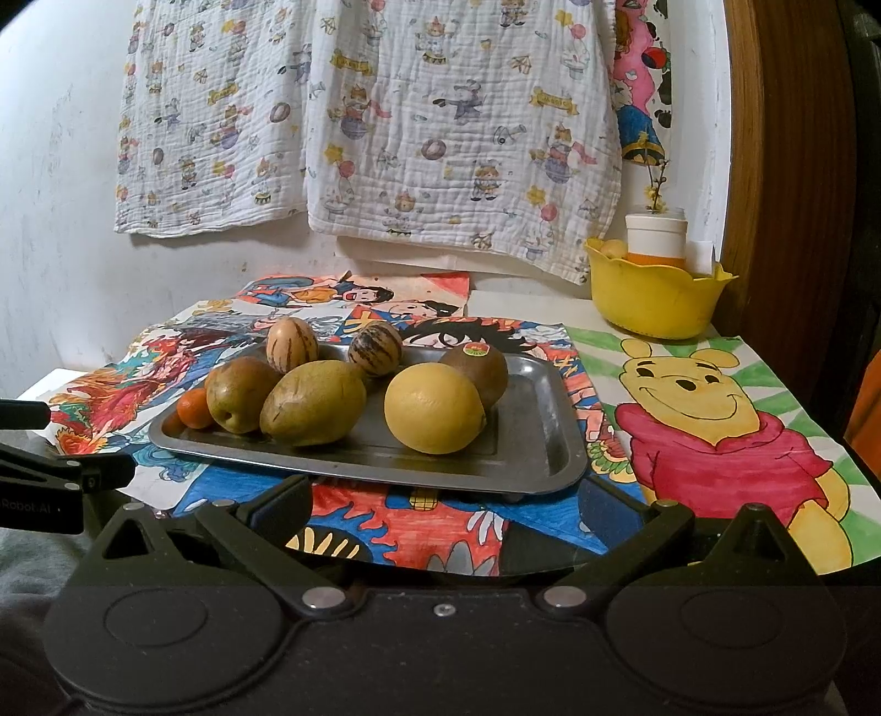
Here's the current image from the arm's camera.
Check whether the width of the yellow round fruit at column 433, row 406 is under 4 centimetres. No
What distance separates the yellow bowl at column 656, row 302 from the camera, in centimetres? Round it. 43 centimetres
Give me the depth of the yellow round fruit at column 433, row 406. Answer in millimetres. 240 millimetres
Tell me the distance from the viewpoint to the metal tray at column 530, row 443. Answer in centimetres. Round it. 27 centimetres
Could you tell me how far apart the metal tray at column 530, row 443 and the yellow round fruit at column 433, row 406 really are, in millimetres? 77 millimetres
